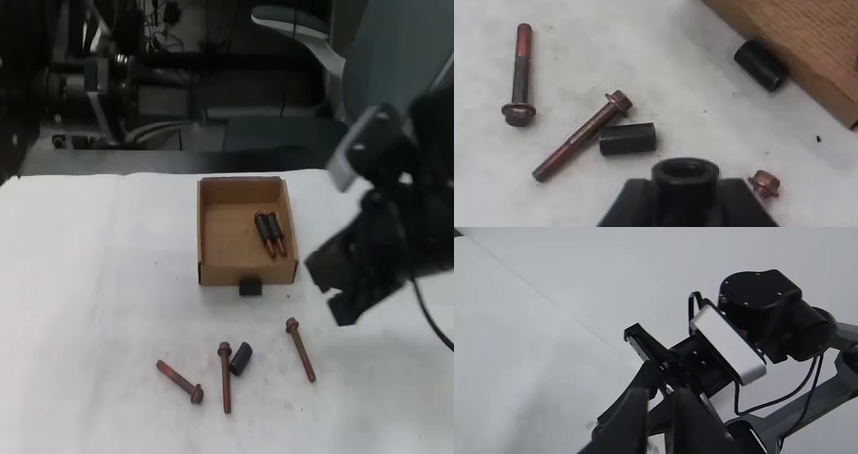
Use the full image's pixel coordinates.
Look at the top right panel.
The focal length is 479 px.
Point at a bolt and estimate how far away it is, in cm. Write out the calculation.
Position in the image: (579, 135)
Edges: (532, 172), (626, 96)
Apparent size = √((626 - 532)² + (172 - 96)²) = 121 px
True size ≈ 7.3 cm
Distance = focal length × true size / apparent size = 479 × 7.3 / 121 = 28.9 cm
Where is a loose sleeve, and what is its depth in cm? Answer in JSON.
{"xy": [627, 139], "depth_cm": 28.9}
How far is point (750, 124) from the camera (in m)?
0.31
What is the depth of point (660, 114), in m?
0.31
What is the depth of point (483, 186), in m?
0.30
